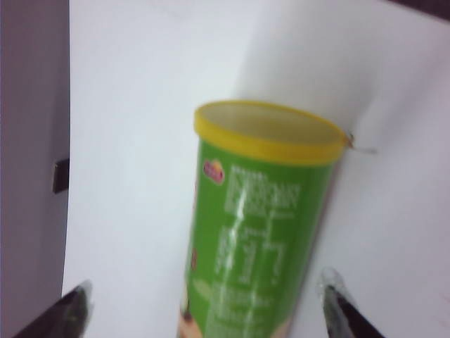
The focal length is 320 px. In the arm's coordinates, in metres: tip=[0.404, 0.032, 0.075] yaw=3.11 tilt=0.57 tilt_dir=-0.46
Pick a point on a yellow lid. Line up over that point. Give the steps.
Yellow lid: pixel (260, 130)
Spot straight below the gripper: (265, 227)
Gap right in the image: about -0.009 m
Gap up in the image: about 0.038 m
Image right, in the arm's axes = (cos(yaw), sin(yaw)) = (cos(3.11), sin(3.11)) = (-1.000, 0.032)
Image up, in the arm's axes = (-sin(yaw), cos(yaw)) = (-0.032, -1.000)
Move = gap right * image right + gap up * image up = -0.009 * (-1.000, 0.032) + 0.038 * (-0.032, -1.000) = (0.008, -0.038) m
New position = tip + move = (0.404, 0.032) + (0.008, -0.038) = (0.412, -0.006) m
Length of the move = sqrt(0.008^2 + (-0.038)^2) = 0.039 m
Already lined up (within 0.02 m)? 0.039 >= 0.02, so no
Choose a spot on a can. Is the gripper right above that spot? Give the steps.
Can: pixel (268, 155)
Spot straight below the gripper: (265, 227)
Gap right in the image: about 0.000 m
Gap up in the image: about 0.032 m
Image right, in the arm's axes = (cos(yaw), sin(yaw)) = (cos(3.11), sin(3.11)) = (-1.000, 0.032)
Image up, in the arm's axes = (-sin(yaw), cos(yaw)) = (-0.032, -1.000)
Move = gap right * image right + gap up * image up = 0.000 * (-1.000, 0.032) + 0.032 * (-0.032, -1.000) = (-0.001, -0.032) m
New position = tip + move = (0.404, 0.032) + (-0.001, -0.032) = (0.403, 0.000) m
Length of the move = sqrt((-0.001)^2 + (-0.032)^2) = 0.032 m
Lined up (within 0.02 m)? 0.032 >= 0.02, so no
